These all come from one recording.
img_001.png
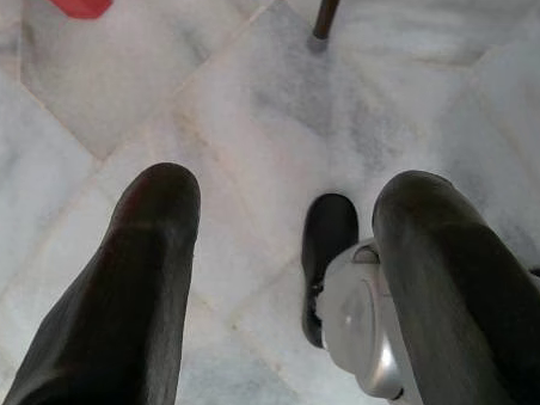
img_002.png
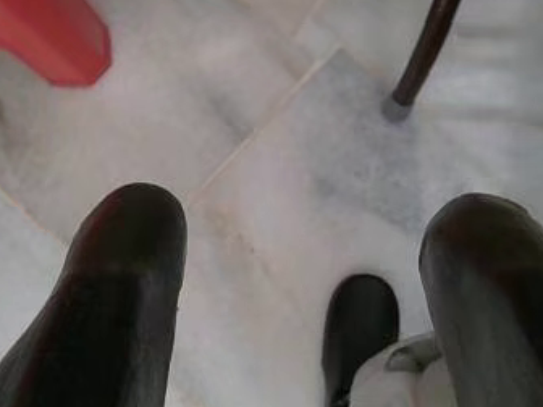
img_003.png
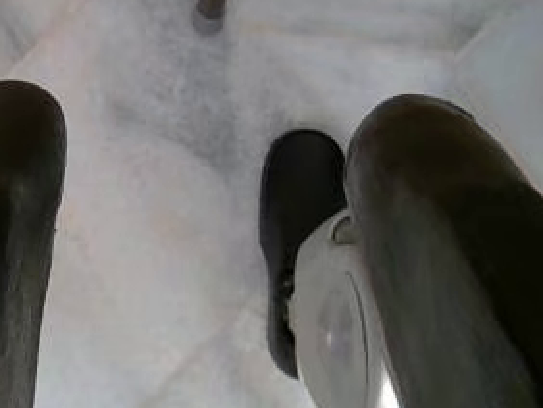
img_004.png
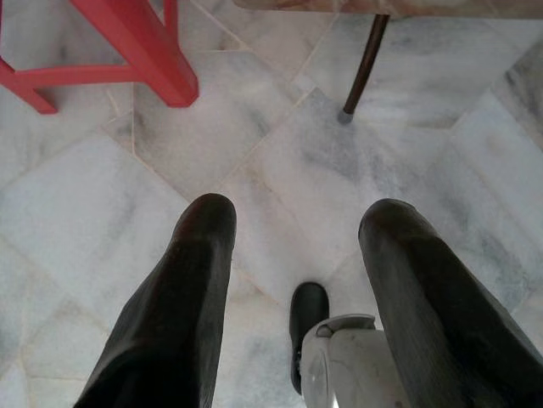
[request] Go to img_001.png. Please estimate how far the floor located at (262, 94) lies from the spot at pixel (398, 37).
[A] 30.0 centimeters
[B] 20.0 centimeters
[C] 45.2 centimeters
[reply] [B]
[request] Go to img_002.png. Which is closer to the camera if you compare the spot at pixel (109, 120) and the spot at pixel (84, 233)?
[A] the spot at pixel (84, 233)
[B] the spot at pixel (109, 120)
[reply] [A]
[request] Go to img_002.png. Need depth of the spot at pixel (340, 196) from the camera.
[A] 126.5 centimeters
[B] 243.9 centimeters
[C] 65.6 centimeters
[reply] [C]
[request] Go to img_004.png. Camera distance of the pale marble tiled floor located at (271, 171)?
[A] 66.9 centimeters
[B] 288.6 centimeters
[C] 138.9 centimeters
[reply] [A]
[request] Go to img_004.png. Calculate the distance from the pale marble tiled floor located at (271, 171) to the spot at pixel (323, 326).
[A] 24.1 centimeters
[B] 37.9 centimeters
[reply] [B]
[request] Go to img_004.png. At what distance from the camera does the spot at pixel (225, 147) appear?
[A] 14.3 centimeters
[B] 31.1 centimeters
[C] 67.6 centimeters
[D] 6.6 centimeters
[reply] [C]
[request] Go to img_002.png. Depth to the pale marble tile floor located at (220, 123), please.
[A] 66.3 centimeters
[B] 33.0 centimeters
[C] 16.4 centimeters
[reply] [A]
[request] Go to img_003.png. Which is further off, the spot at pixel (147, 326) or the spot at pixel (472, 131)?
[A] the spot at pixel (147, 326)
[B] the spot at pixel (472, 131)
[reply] [A]
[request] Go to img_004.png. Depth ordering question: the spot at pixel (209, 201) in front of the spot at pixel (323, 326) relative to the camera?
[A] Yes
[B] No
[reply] [A]
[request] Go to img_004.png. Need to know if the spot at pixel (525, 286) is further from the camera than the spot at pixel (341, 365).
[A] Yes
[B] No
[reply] [A]
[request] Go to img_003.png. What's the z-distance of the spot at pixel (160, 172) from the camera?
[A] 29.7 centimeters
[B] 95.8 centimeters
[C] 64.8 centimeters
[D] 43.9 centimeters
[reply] [C]
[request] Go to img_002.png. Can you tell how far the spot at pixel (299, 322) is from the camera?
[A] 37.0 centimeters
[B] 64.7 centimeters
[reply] [B]
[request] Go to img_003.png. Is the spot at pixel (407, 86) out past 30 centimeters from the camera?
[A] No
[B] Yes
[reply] [B]
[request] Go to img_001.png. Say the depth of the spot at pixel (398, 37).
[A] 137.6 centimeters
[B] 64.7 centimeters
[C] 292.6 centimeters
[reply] [B]
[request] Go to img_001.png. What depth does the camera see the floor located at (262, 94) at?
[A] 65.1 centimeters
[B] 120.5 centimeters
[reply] [A]
